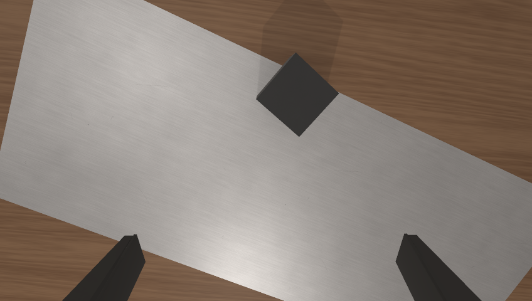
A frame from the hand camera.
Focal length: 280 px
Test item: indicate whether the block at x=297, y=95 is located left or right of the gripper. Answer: Right
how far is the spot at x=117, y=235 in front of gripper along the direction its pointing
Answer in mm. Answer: Roughly 152mm
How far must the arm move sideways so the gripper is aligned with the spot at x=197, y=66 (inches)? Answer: Left: 2.5in
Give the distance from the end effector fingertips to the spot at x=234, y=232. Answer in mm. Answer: Roughly 220mm
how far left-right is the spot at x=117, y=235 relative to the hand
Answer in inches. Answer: Left: 6.3in
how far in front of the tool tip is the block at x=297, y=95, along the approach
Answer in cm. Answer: Roughly 14.9cm
